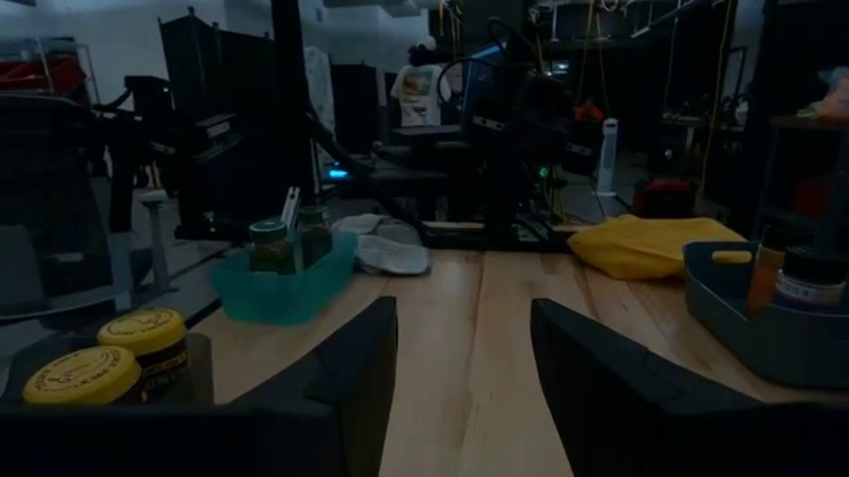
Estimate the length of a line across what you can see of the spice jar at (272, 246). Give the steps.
Physical size ~ 4.6 cm
Endpoints: (252, 246), (292, 246)
Size in pixels = 292 - 252 = 40 px
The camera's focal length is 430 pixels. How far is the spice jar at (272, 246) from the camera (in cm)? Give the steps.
Depth = focal length * physical size / size in pixels = 430 * 4.6 / 40 = 49.4 cm
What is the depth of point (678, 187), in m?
3.692
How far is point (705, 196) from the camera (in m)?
3.806
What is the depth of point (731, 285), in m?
0.541
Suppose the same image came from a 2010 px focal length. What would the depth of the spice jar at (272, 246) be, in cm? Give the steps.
Depth = focal length * physical size / size in pixels = 2010 * 4.6 / 40 = 231.2 cm
